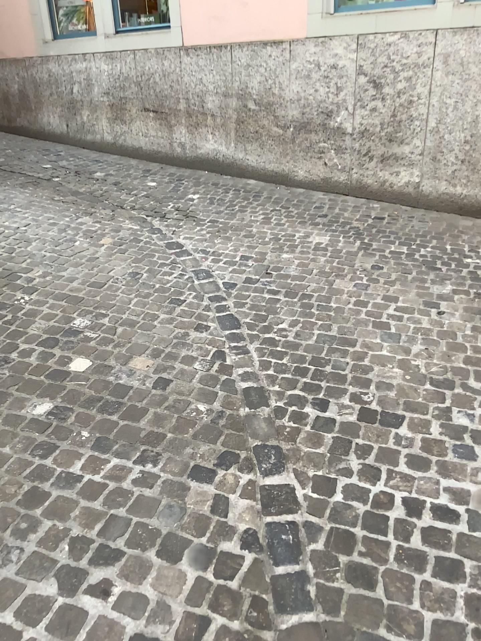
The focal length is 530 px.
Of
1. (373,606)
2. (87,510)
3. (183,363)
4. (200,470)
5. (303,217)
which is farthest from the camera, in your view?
(303,217)

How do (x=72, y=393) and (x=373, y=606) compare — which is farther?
(x=72, y=393)

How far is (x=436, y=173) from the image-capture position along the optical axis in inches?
169

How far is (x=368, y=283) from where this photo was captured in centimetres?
323

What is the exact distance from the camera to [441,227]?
4.12 meters

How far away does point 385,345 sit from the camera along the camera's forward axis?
260 centimetres

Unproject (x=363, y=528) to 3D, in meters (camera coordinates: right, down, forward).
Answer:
(0.39, 0.68, 1.68)

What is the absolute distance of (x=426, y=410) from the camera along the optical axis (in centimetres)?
216

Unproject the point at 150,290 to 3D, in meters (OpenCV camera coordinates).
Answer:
(-0.54, -0.14, 3.19)

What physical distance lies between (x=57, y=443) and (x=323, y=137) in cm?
374

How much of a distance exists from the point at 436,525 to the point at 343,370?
0.88 meters

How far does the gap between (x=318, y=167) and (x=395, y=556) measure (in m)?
3.90

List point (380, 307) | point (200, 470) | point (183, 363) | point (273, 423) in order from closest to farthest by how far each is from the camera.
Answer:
point (200, 470), point (273, 423), point (183, 363), point (380, 307)

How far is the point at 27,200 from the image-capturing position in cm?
459

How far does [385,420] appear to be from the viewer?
2.13 m

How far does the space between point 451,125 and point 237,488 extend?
3471 millimetres

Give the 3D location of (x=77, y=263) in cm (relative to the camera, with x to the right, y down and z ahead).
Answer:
(-107, -33, 351)

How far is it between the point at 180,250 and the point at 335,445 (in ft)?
6.93

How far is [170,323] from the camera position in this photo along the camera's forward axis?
2.86 metres

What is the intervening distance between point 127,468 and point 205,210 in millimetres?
2957

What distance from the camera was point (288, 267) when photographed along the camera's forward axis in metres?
3.48

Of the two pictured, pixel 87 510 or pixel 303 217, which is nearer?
pixel 87 510

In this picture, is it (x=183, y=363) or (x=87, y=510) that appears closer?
(x=87, y=510)
